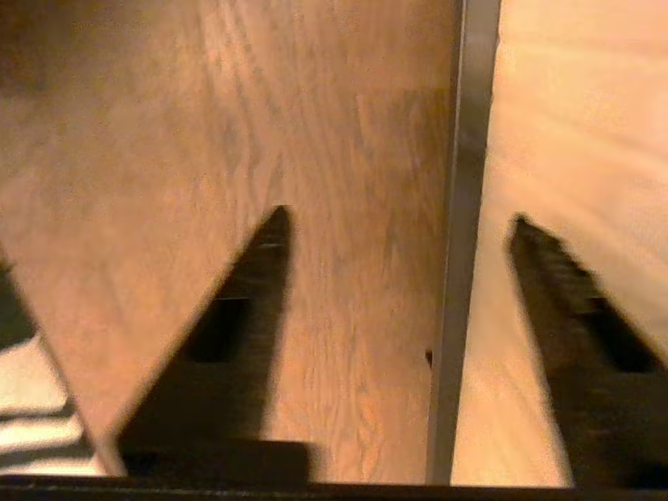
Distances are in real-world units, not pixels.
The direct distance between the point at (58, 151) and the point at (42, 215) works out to 7 centimeters.
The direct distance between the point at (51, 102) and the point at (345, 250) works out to 30 centimeters.
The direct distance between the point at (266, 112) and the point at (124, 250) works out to 20 centimeters.
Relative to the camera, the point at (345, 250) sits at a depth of 50 centimeters.
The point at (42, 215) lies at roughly 45 centimeters from the camera.
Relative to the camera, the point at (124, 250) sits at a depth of 47 centimeters.
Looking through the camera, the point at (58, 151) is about 42 centimeters away.
